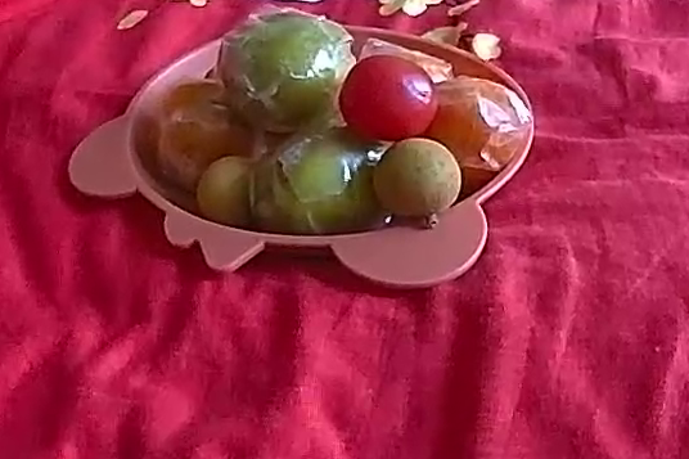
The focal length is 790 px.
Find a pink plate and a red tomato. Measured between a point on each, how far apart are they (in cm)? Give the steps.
Pink plate: pixel (406, 253), depth ≈ 23.2 cm
Red tomato: pixel (390, 95), depth ≈ 23.6 cm
Difference in the image plane ≈ 4.9 cm
Depth difference = 23.6 - 23.2 = 0.4 cm
Total distance = sqrt(difference in the image plane^2 + depth difference^2) = sqrt(4.9^2 + 0.4^2) = 4.9 cm
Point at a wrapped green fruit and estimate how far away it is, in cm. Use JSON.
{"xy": [284, 67], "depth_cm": 24.7}
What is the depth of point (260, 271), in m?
0.24
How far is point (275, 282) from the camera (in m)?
0.24
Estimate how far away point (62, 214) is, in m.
0.27
